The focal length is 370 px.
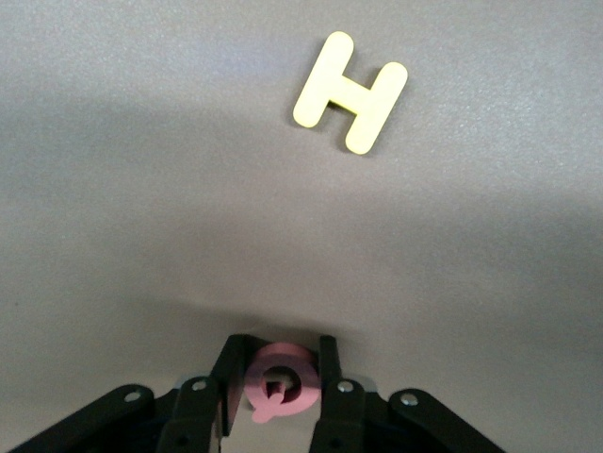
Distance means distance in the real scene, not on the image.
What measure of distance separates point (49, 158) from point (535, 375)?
0.22 metres

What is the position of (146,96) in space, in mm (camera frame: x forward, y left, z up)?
(129, 56, 47)

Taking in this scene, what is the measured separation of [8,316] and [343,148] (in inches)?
6.10

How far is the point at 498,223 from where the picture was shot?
14.1cm

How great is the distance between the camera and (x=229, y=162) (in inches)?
5.32

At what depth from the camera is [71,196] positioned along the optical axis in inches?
5.46

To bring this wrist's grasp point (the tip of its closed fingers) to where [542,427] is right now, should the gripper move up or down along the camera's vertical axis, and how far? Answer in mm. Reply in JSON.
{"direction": "down", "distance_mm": 28}

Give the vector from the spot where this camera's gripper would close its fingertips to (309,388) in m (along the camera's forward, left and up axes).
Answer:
(-0.011, -0.012, -0.004)

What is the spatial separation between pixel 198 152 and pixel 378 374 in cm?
11.9

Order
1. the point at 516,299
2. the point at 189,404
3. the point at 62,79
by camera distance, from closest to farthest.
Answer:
1. the point at 189,404
2. the point at 62,79
3. the point at 516,299

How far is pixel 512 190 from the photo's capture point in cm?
13.7

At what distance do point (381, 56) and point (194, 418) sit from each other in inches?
4.95

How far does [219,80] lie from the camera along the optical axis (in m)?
0.13

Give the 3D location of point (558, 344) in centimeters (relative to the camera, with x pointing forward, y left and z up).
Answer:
(15.5, -10.9, -4.9)

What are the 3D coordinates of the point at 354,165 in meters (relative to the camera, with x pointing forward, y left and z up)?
(0.135, -0.019, 0.024)

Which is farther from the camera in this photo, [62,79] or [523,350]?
[523,350]

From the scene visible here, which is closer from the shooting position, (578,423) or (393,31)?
(393,31)

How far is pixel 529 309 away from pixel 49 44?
0.21 m

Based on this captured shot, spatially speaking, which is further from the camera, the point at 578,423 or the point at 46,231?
the point at 578,423

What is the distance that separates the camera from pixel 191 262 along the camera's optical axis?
0.478 feet

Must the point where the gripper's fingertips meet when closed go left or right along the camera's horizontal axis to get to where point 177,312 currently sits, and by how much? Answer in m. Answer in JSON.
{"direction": "left", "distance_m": 0.043}

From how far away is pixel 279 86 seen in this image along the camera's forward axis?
128 mm

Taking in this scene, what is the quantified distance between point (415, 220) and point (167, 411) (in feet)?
0.35

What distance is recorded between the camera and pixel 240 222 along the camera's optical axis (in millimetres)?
141

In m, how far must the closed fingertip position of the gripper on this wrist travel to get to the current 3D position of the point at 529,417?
0.12

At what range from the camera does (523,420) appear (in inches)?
6.51

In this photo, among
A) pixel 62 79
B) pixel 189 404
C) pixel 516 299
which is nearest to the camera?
pixel 189 404
